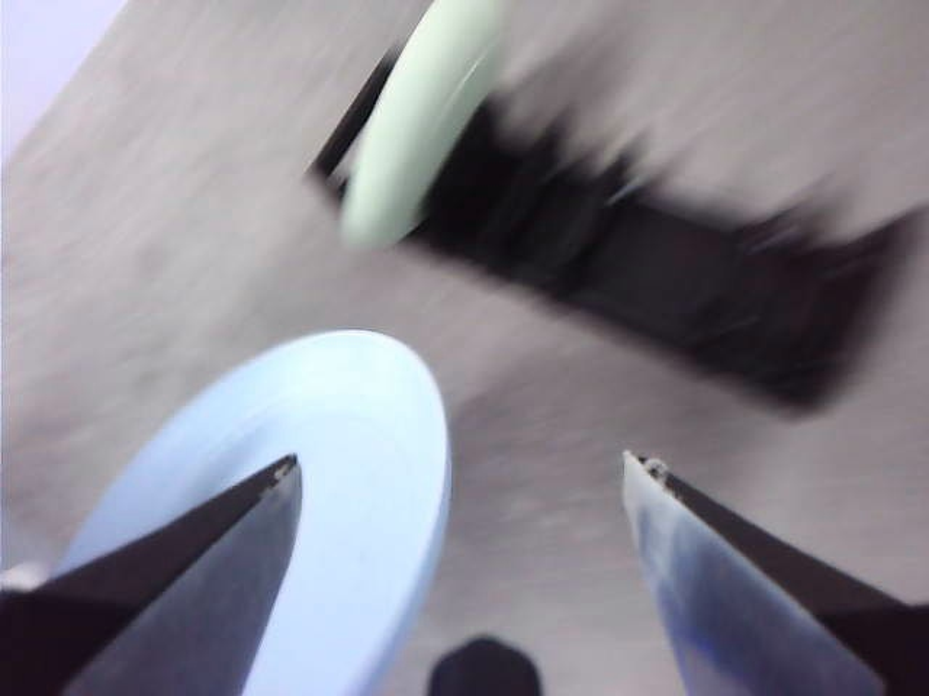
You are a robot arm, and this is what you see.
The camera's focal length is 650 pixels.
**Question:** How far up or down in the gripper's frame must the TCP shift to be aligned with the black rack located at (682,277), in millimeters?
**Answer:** Down: 54 millimeters

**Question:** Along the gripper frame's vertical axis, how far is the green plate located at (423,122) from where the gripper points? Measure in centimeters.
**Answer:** Up: 5.5 centimeters

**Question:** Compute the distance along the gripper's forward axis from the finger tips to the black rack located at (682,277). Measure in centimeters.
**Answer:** 34.7 centimeters

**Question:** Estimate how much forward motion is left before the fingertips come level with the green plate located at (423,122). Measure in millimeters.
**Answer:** 309 millimeters

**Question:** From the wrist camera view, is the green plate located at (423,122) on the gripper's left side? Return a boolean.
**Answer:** True

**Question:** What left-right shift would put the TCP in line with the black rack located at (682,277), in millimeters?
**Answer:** Right: 151 millimeters

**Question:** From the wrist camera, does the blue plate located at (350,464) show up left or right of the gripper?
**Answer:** Left

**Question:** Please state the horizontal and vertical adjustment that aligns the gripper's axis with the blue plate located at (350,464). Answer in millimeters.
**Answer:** Left: 57 millimeters and down: 86 millimeters

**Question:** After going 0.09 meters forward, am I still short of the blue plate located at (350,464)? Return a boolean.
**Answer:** True

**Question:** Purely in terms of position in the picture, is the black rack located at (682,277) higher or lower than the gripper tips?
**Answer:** Higher

